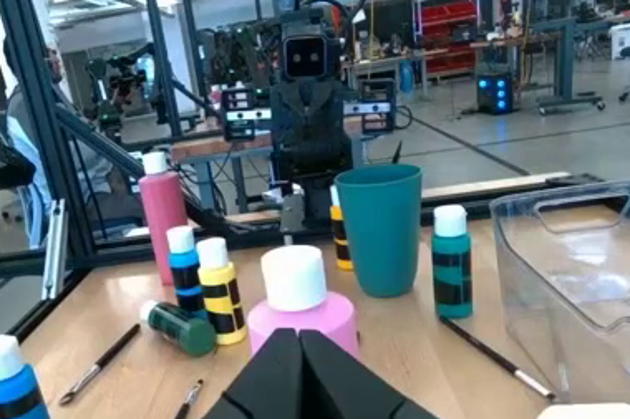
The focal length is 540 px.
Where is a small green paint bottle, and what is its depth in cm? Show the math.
Pixel: (450, 240)
Edge pixels: (449, 205), (454, 316)
Size in pixels = √((454 - 449)² + (316 - 205)²) = 111 px
Actual size ≈ 10.1 cm
Distance = focal length × actual size / size in pixels = 540 × 10.1 / 111 = 49.1 cm
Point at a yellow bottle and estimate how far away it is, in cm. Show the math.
Pixel: (222, 298)
Edge pixels: (210, 238), (231, 344)
Size in pixels = √((231 - 210)² + (344 - 238)²) = 108 px
Actual size ≈ 10.2 cm
Distance = focal length × actual size / size in pixels = 540 × 10.2 / 108 = 51.0 cm
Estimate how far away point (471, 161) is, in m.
4.12
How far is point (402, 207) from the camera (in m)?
0.51
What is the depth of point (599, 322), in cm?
28.9
